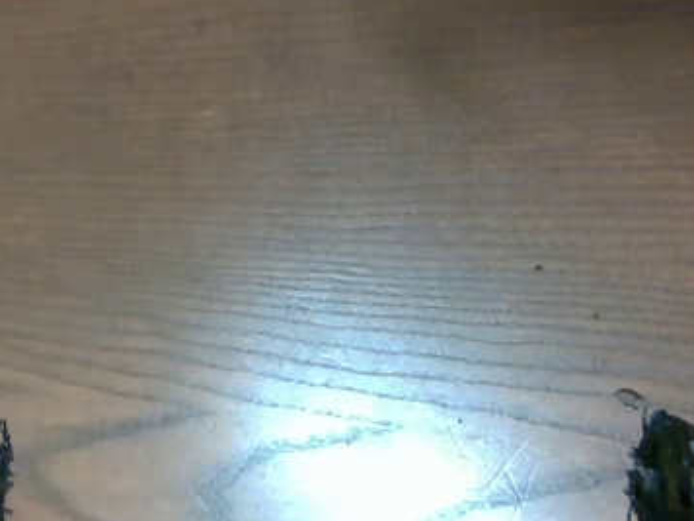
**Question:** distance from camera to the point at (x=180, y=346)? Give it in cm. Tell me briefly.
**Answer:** Looking through the camera, the point at (x=180, y=346) is about 27.2 cm away.

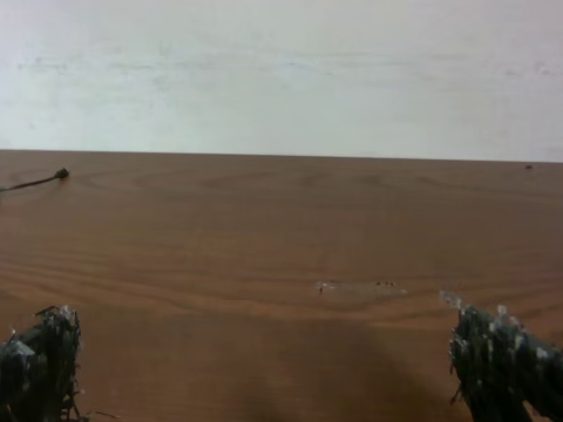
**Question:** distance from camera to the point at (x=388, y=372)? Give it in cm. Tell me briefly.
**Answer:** Looking through the camera, the point at (x=388, y=372) is about 28.2 cm away.

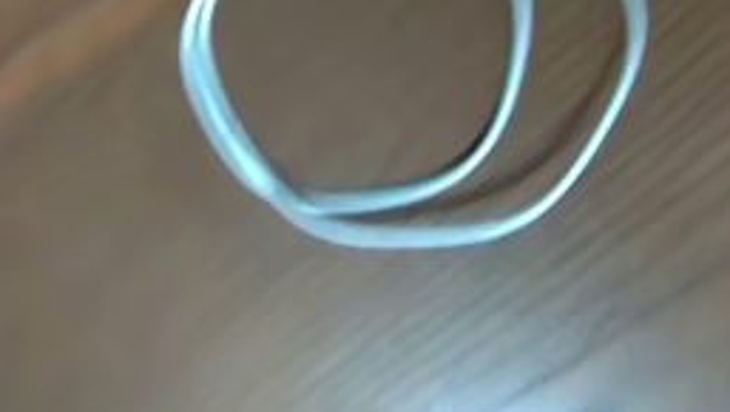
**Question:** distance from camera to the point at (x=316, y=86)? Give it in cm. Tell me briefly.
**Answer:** Looking through the camera, the point at (x=316, y=86) is about 28.2 cm away.

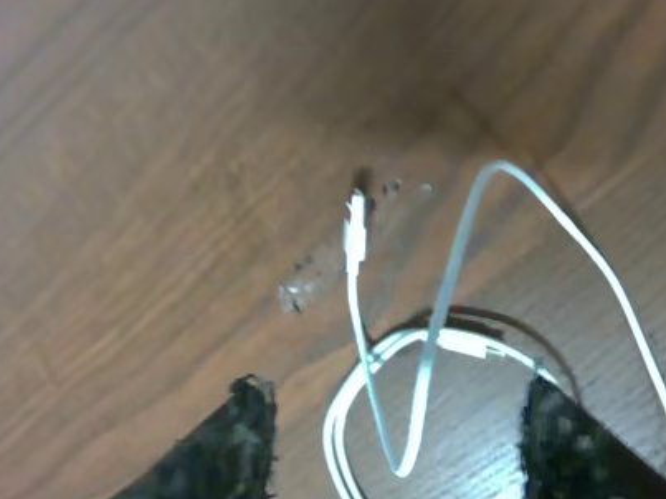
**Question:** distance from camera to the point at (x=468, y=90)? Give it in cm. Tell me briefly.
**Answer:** Looking through the camera, the point at (x=468, y=90) is about 20.3 cm away.

